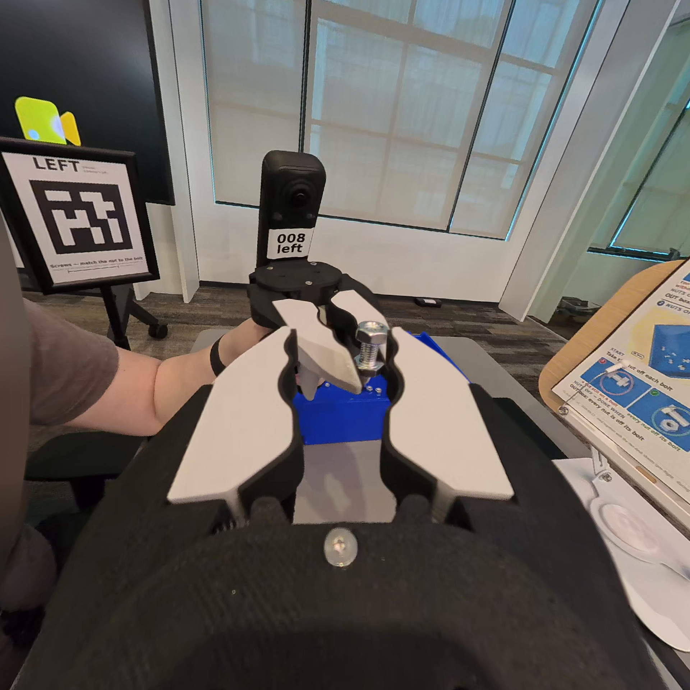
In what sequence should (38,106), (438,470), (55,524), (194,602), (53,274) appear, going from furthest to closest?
(38,106), (53,274), (55,524), (438,470), (194,602)

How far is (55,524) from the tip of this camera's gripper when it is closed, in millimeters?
618

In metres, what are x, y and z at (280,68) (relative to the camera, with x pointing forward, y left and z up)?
(2.183, 0.486, 2.083)

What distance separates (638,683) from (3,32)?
169.7 cm

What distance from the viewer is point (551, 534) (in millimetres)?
55

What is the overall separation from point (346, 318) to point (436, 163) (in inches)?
122.80

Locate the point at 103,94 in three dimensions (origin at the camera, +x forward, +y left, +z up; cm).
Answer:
(98.8, 82.3, 85.4)

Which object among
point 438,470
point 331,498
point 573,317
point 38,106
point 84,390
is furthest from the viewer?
point 573,317

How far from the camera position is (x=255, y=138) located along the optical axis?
2367mm

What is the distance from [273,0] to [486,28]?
1.625 m

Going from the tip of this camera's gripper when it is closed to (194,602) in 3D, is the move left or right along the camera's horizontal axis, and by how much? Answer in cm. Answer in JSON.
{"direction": "left", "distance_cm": 2.2}

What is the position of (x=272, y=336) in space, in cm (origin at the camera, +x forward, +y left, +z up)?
(11.7, 2.9, 0.3)

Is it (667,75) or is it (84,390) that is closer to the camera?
(84,390)

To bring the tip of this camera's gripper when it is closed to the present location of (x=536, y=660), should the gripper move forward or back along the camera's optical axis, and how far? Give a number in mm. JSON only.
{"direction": "back", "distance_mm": 106}

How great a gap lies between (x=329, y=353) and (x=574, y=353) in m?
0.424

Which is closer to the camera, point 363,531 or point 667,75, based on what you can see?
point 363,531

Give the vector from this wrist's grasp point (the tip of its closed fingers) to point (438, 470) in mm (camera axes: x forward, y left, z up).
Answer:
(-79, -23, -35)

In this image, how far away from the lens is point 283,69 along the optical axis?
218.9 cm

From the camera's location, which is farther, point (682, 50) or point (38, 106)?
point (682, 50)

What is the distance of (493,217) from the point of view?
9.944ft

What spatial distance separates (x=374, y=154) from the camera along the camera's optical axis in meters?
2.580

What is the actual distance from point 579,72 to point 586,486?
3.591 m

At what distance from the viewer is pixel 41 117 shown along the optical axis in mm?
988

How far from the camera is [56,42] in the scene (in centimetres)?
91.1

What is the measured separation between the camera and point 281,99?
2.273 metres

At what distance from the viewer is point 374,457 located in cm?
45.4

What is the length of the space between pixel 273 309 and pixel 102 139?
1.385 m
